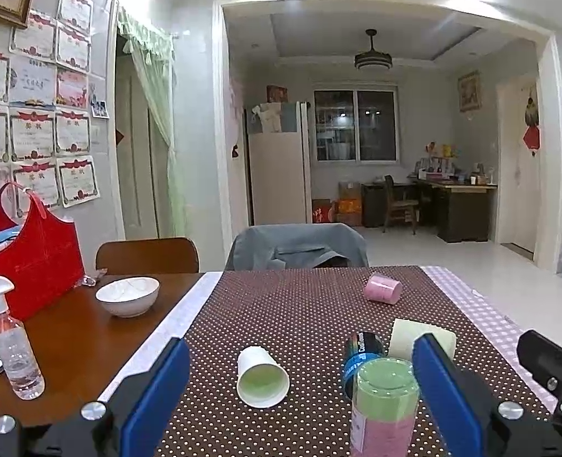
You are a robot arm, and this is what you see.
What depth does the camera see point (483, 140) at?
About 388.8 centimeters

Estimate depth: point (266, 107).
About 395.5 centimeters

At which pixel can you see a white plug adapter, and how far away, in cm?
I can't see the white plug adapter here.

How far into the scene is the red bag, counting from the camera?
About 76.7 centimeters

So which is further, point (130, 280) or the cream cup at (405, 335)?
Point (130, 280)

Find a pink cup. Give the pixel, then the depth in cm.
(383, 289), 73.0 centimeters

